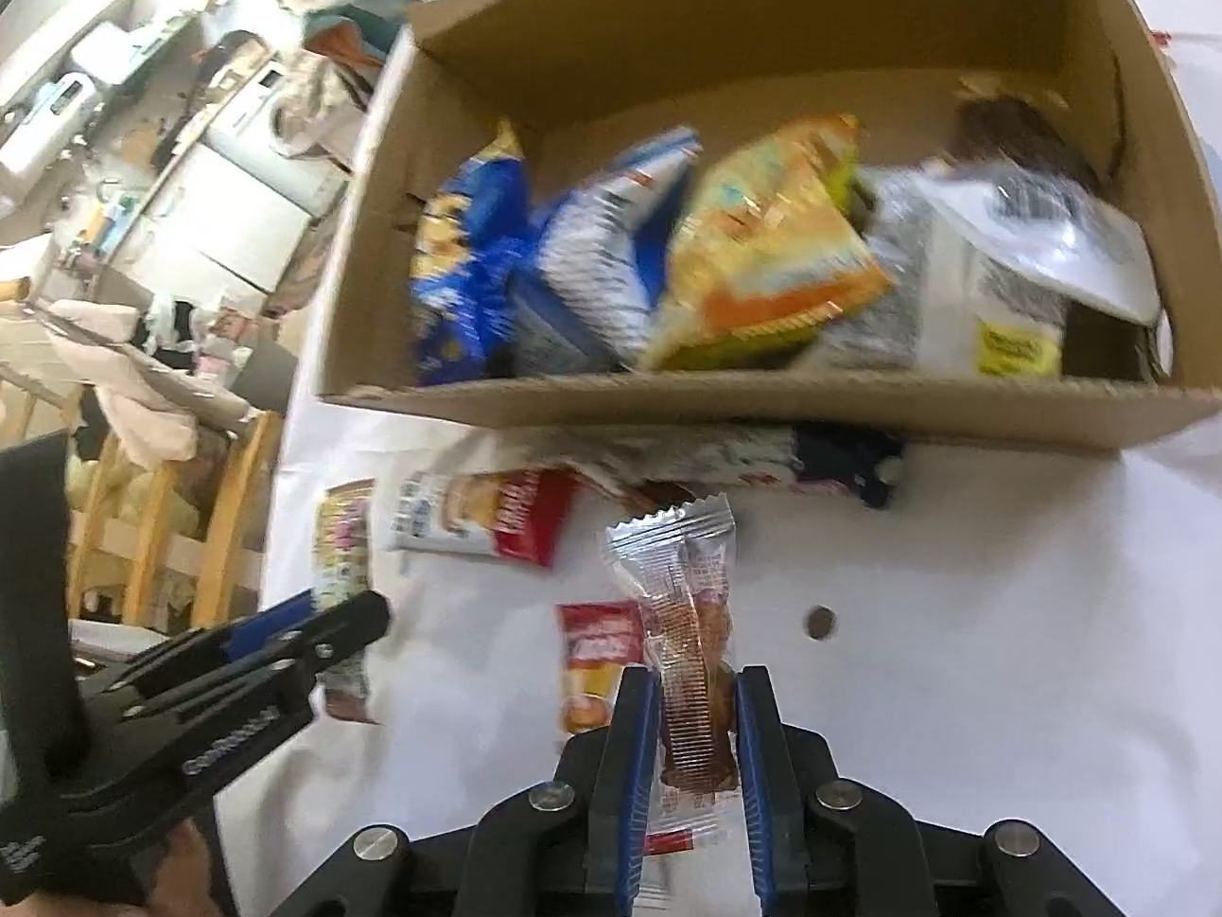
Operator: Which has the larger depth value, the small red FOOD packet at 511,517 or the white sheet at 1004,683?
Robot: The small red FOOD packet.
